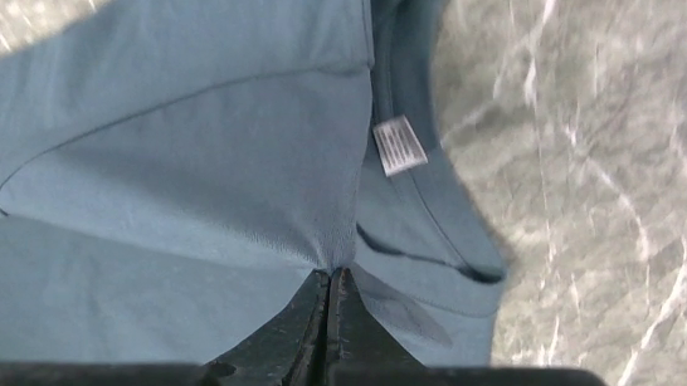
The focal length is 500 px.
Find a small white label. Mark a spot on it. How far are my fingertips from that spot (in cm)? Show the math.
Where the fingertips would meet: pixel (332, 277), depth: about 14.9 cm
Small white label: pixel (403, 152), depth: about 27.2 cm
Forward = object depth - fingertip depth = 27.2 - 14.9 = 12.3 cm
Right of the fingertips: about 3.5 cm
Down from the fingertips: about -5.3 cm
Distance = sqrt(forward^2 + right^2 + down^2) = sqrt(12.3^2 + 3.5^2 + (-5.3)^2) = 13.8 cm
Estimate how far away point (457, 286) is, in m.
0.294
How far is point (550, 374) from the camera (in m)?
0.034
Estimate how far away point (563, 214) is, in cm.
26.4
